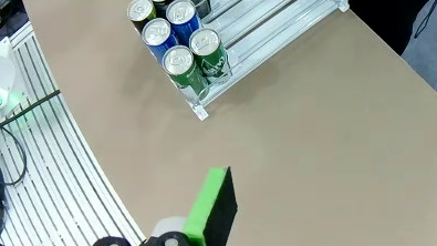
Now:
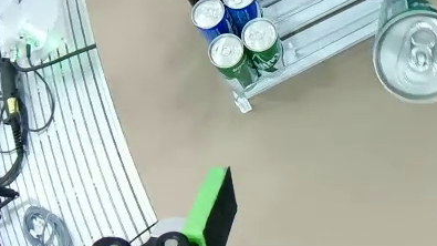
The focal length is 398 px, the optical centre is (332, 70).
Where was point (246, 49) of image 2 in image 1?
[195, 55]
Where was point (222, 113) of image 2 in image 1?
[183, 124]
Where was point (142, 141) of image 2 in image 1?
[115, 164]
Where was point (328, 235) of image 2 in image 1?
[300, 213]
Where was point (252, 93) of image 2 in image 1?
[206, 102]
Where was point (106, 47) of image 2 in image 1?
[68, 87]
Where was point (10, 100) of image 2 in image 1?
out of view
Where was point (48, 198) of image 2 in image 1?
out of view
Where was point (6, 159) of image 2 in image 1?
out of view
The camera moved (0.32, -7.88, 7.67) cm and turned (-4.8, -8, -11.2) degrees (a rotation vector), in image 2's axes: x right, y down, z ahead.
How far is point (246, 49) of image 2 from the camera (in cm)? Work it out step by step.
Same point in image 1: (195, 55)
Lens distortion: too large to triangulate
Depth: about 57.3 cm
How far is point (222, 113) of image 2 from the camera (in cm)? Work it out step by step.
Same point in image 1: (183, 124)
Lens distortion: too large to triangulate
Depth: about 66.3 cm
